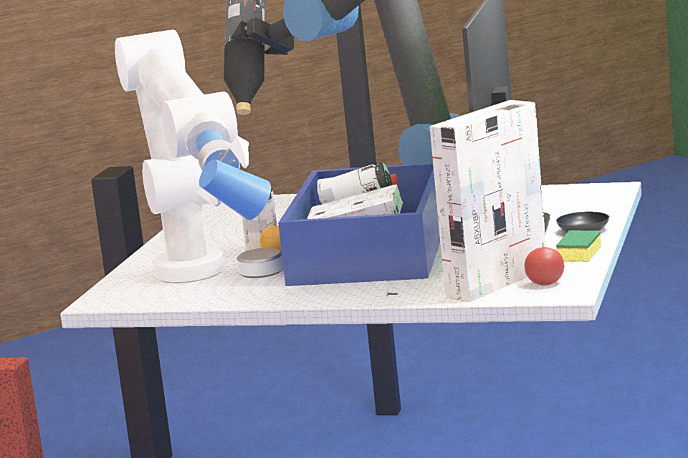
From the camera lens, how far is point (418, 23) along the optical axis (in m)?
3.599

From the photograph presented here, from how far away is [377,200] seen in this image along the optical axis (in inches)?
127.61

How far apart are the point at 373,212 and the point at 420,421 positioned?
175.2 centimetres

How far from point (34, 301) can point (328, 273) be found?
2.913 m

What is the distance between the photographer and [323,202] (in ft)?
11.074

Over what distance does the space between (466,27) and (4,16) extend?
298.5cm

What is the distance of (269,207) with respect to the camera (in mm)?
3450

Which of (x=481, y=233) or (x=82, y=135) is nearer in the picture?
(x=481, y=233)

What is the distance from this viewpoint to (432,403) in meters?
4.998

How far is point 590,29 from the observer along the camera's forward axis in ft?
23.231

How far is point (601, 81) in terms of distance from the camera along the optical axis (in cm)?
715.7

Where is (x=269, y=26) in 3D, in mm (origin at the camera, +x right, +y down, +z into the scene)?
(-161, -435, 3862)

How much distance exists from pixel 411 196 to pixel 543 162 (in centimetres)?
358.1

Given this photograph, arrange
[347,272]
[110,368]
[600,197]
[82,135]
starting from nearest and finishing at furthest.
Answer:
[347,272] → [600,197] → [110,368] → [82,135]

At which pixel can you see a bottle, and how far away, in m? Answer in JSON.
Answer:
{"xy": [243, 54], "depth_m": 3.882}

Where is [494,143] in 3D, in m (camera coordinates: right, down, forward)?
(0.255, -0.145, 3.043)

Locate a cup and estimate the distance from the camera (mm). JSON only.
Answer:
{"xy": [236, 188], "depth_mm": 2915}

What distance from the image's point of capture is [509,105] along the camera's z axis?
10.174 ft

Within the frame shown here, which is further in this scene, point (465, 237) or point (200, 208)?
point (200, 208)
